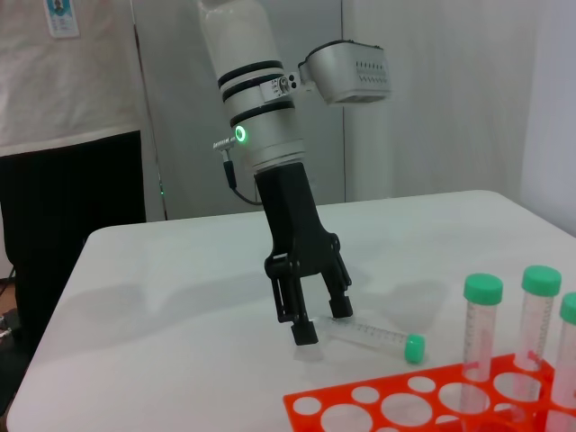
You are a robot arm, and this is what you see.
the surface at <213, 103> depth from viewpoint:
197 centimetres
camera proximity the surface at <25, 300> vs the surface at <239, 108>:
the surface at <239, 108>
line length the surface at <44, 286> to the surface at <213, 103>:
103 centimetres
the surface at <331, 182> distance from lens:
208 centimetres
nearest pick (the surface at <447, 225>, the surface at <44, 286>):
the surface at <447, 225>
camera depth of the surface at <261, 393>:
44 centimetres
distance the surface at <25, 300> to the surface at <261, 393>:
88 centimetres
